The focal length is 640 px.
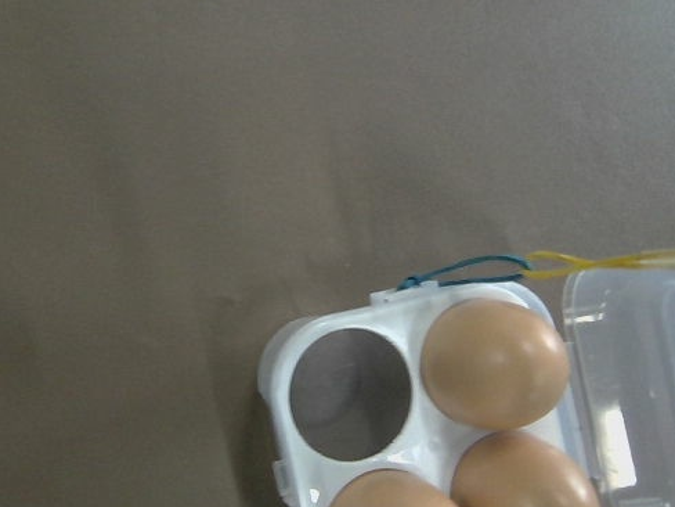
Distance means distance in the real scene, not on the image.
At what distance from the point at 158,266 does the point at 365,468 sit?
0.096m

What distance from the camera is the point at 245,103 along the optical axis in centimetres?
23.3

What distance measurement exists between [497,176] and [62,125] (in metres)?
0.164

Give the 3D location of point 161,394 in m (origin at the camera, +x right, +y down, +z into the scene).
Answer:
(-0.060, 0.047, 0.216)

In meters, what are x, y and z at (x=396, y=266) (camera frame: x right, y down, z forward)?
(0.022, 0.005, 0.245)

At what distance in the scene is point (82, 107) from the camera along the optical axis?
216mm

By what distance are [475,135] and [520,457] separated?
126 millimetres

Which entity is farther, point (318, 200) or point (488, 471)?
point (318, 200)

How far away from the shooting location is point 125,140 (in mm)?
219

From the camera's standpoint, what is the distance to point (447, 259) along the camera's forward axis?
0.253 metres

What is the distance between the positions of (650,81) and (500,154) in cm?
8.7

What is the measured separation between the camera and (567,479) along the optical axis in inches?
7.56

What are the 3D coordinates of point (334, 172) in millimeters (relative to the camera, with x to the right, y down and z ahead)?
(-1, -30, 241)

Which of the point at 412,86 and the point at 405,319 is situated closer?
the point at 405,319

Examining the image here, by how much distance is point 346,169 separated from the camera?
0.242 meters

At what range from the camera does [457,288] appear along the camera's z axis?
0.710ft

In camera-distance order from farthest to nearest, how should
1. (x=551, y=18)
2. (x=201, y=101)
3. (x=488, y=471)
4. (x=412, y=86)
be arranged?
(x=551, y=18), (x=412, y=86), (x=201, y=101), (x=488, y=471)

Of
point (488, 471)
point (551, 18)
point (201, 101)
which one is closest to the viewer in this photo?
point (488, 471)

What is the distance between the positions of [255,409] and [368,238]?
75 millimetres

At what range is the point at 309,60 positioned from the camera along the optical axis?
24.1 cm

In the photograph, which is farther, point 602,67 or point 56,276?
point 602,67

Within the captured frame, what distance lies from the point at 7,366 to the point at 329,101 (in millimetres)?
143

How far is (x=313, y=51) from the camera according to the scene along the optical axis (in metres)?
0.242
